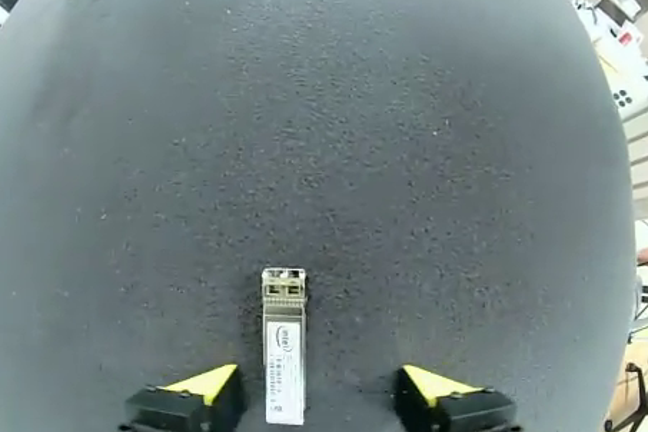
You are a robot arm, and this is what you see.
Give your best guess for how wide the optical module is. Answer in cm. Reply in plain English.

roughly 1.4 cm

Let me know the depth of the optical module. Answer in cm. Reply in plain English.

Its depth is about 9.3 cm.

